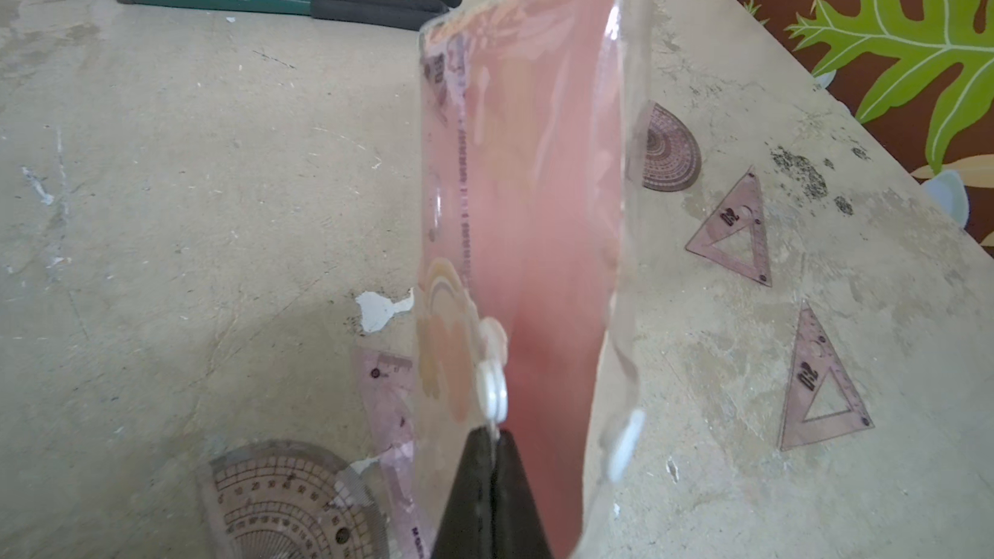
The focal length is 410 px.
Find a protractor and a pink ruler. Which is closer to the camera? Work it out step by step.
Protractor: at (294, 515), depth ≈ 16.2 cm
Pink ruler: at (382, 370), depth ≈ 19.7 cm
Depths: 16.2 < 19.7
Answer: protractor
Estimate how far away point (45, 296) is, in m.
0.177
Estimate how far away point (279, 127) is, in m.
0.251
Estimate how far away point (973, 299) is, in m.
0.347
